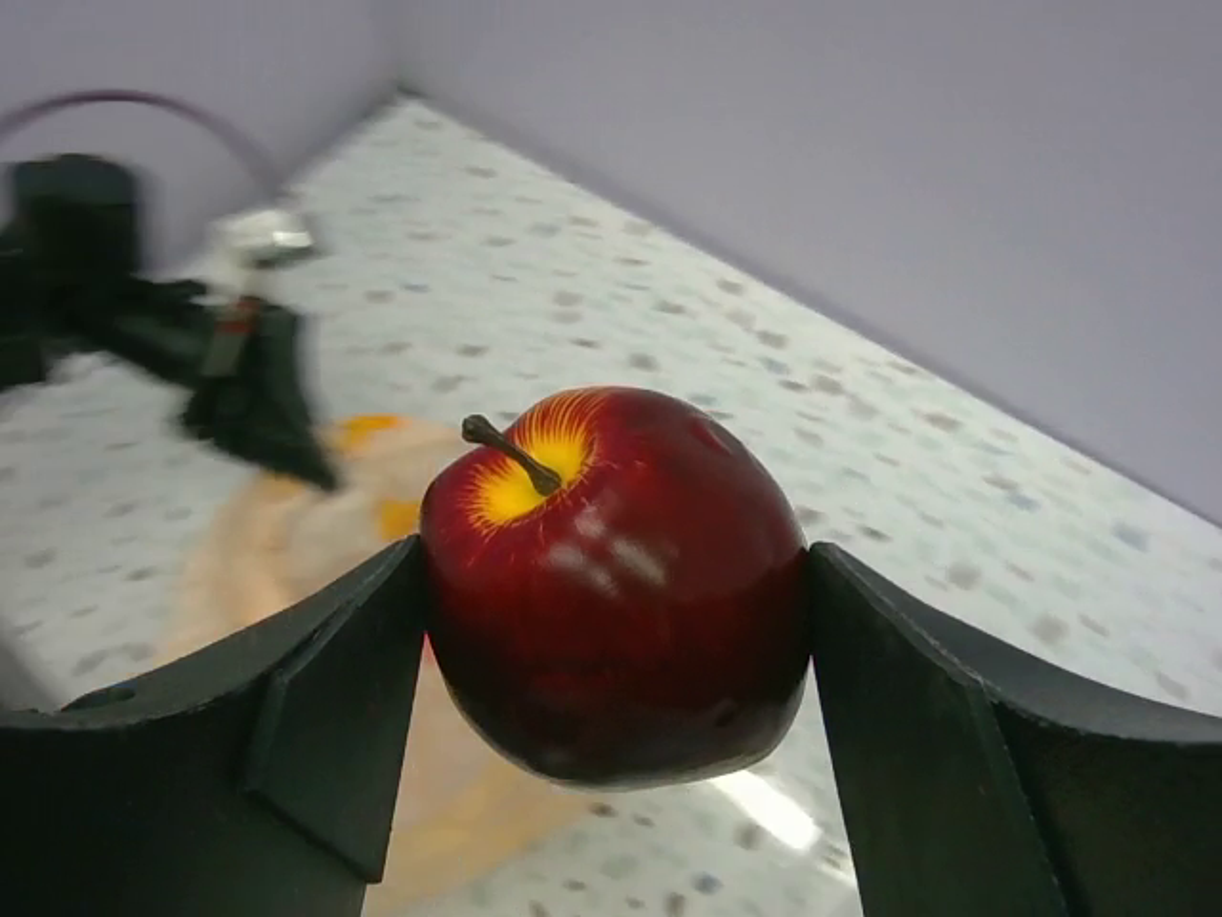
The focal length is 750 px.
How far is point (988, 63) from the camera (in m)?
0.483
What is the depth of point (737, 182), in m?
0.709
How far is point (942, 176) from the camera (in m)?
0.566
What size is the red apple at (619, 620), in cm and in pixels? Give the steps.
Physical span ≈ 6.9 cm
Edges: (598, 389), (635, 785)
Span in pixels = sqrt((635 - 598)^2 + (785 - 389)^2) = 398 px
